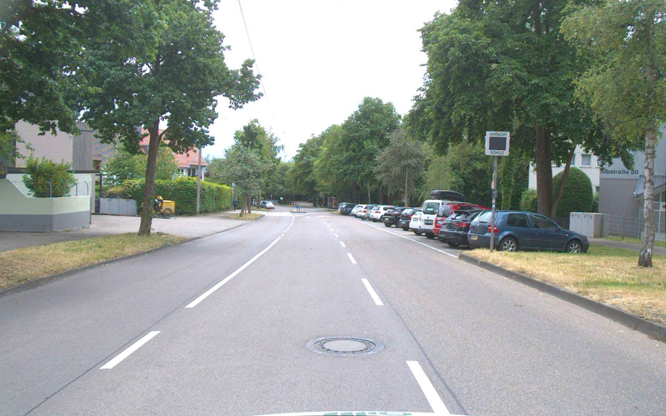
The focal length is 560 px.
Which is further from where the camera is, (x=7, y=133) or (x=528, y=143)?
(x=528, y=143)

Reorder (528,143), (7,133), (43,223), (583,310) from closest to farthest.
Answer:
(583,310)
(7,133)
(43,223)
(528,143)

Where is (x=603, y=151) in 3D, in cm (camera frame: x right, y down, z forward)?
(1256, -239, 2653)

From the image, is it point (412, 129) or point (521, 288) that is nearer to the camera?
point (521, 288)

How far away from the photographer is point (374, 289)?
9.84m

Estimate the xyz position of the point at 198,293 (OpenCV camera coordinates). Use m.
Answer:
(-2.33, 1.42, 9.33)

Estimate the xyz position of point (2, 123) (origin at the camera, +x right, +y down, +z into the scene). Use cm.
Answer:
(-734, -168, 1225)

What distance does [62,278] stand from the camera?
1103 centimetres

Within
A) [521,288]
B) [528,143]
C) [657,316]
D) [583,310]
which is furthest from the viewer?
[528,143]

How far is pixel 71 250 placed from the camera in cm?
1405

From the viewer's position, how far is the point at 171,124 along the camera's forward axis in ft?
76.6

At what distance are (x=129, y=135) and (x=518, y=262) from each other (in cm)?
1627

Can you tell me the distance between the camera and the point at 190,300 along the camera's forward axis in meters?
8.63

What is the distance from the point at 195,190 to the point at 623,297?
42077 mm

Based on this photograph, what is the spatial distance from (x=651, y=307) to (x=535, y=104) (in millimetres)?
14254

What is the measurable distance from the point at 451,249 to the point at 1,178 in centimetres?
1639

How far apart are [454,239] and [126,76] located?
12135 millimetres

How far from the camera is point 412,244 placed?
2112 centimetres

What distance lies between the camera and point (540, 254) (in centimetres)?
1588

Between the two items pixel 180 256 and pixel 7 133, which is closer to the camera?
pixel 7 133

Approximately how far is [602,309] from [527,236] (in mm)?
10173

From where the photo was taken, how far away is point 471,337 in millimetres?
6564

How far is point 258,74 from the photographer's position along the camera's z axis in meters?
19.1
